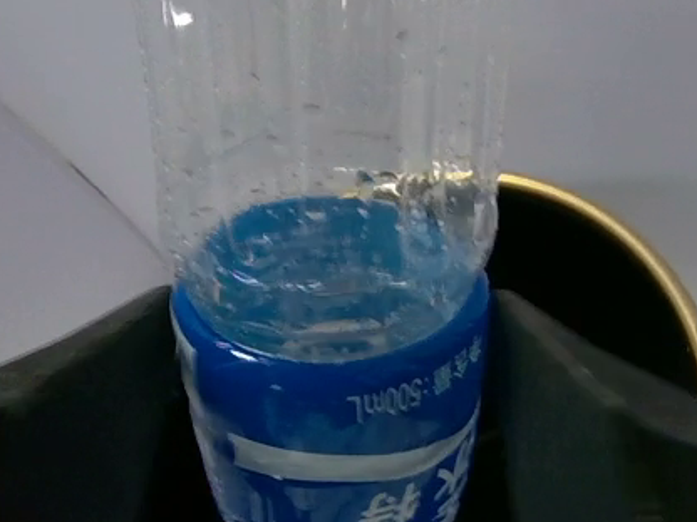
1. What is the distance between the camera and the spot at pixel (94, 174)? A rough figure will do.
About 0.62 meters.
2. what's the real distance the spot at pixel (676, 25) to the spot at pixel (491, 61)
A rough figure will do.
My estimate is 0.09 meters.
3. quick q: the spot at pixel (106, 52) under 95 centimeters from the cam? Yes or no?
yes
